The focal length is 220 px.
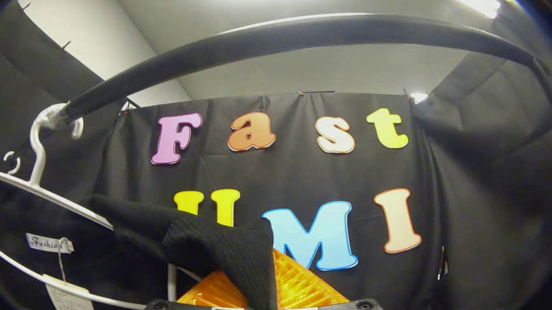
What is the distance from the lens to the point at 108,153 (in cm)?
93.0

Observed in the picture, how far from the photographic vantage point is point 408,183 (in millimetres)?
741

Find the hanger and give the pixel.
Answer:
[37, 167]

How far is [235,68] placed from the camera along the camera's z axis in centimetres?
244.9

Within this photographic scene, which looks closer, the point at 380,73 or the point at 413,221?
the point at 413,221

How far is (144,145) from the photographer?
99.6 centimetres

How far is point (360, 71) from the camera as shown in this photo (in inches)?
94.68

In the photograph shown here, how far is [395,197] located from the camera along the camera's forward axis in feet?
2.34

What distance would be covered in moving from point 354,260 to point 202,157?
31.66 inches

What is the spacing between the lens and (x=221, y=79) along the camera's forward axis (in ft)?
8.62

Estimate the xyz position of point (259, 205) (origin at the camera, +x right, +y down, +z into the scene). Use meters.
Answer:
(-0.063, 0.218, 0.784)

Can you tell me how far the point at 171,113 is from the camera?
43.38 inches

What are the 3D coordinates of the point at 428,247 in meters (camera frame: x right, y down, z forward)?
(0.588, 0.389, 0.576)

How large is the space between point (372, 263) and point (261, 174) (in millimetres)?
589

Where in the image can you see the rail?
(300, 38)

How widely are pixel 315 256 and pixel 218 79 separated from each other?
2666mm

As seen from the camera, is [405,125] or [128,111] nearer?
[405,125]

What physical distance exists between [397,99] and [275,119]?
71.8 cm

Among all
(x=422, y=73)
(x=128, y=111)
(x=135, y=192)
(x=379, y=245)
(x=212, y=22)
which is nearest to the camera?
(x=379, y=245)
